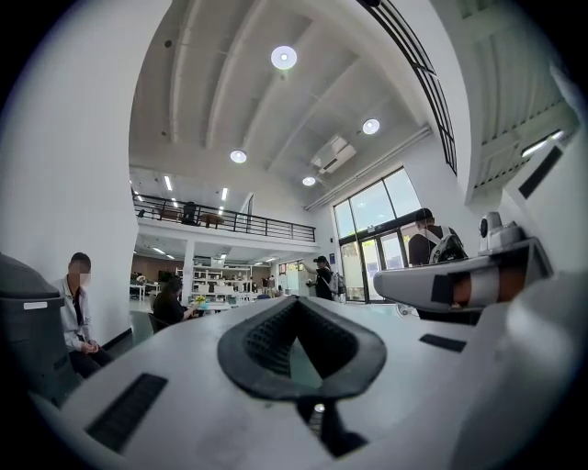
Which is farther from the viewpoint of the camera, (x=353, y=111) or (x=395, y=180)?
(x=395, y=180)

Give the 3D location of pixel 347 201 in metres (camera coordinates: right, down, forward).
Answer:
(2.192, -1.293, 5.511)

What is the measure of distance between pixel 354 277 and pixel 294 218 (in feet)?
11.42

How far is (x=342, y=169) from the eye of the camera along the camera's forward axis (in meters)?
5.09

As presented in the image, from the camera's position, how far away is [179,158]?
358.7 cm

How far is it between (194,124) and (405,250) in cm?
756.8

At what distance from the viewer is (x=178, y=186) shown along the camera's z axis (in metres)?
4.70

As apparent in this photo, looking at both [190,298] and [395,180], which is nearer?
[190,298]

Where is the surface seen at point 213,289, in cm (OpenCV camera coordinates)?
(-245.7, 173.1, 364.8)

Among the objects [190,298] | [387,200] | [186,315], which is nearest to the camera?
[186,315]

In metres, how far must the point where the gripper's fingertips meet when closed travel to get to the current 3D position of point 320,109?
4.79

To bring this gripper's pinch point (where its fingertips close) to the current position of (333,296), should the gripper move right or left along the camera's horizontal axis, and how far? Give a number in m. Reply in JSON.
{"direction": "right", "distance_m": 0.690}

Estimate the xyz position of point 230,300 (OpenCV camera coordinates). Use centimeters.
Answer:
(-196.5, 206.9, 371.2)

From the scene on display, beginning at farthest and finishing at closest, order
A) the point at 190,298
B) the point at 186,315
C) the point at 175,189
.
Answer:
the point at 175,189 → the point at 190,298 → the point at 186,315

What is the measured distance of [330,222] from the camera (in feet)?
19.23

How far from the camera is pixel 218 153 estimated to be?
4349mm

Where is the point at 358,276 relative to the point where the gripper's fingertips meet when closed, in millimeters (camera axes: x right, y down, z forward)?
(2271, 1547, 4484)

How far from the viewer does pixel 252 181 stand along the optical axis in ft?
17.05

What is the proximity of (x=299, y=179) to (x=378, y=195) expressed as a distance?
342.4 cm

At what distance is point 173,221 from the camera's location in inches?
137.44

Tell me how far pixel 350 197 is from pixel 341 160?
1.63m

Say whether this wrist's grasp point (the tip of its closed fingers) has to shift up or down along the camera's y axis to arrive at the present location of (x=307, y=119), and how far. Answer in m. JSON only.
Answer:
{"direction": "up", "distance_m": 3.481}

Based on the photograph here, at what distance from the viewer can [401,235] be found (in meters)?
3.63

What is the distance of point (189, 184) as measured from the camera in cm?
474.9

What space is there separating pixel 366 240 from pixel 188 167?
265.60 inches

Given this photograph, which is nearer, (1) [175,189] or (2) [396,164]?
(2) [396,164]

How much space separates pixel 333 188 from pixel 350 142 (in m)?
1.83
